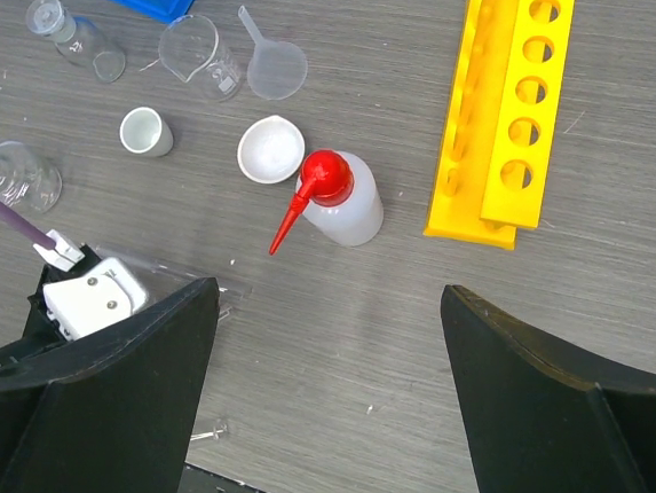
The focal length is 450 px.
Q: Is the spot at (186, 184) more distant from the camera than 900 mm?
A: no
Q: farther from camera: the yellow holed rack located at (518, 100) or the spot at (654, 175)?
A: the spot at (654, 175)
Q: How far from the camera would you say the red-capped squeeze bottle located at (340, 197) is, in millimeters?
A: 295 mm
